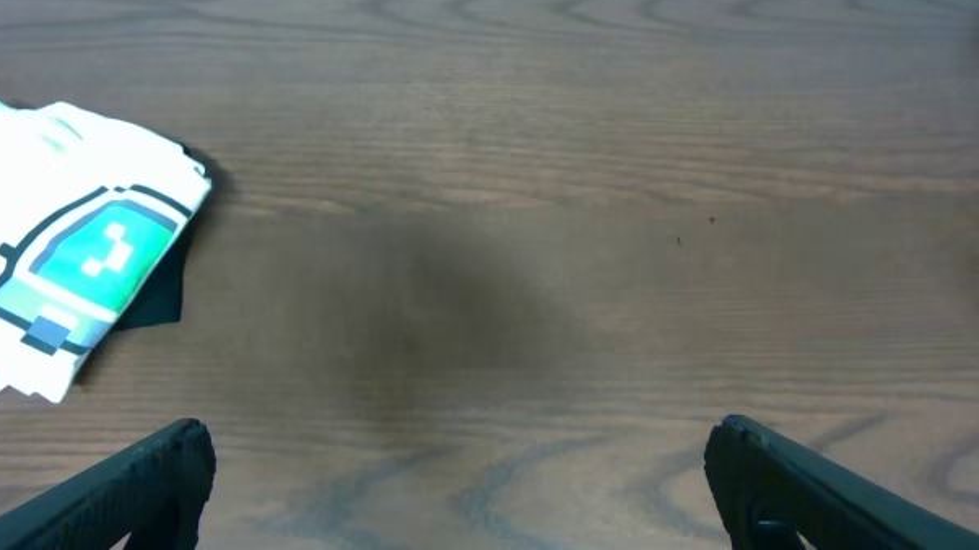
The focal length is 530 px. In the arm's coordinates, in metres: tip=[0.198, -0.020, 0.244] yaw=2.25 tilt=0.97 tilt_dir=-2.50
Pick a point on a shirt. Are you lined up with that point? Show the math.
Shirt: at (59, 266)
Spot straight below the gripper: (433, 519)
Error right in the picture ~ -0.229 m
Error up in the picture ~ 0.127 m
Picture right, in the arm's axes = (cos(yaw), sin(yaw)) = (cos(2.25), sin(2.25)) = (-0.628, 0.778)
Picture up, in the arm's axes = (-sin(yaw), cos(yaw)) = (-0.778, -0.628)
Move = error right * picture right + error up * picture up = -0.229 * (-0.628, 0.778) + 0.127 * (-0.778, -0.628) = (0.045, -0.258) m
Target = tip + move = (0.198, -0.020) + (0.045, -0.258) = (0.243, -0.278) m
Distance to move = sqrt(0.045**2 + (-0.258)**2) = 0.262 m
Lined up (within 0.02 m)? 0.262 >= 0.02, so no
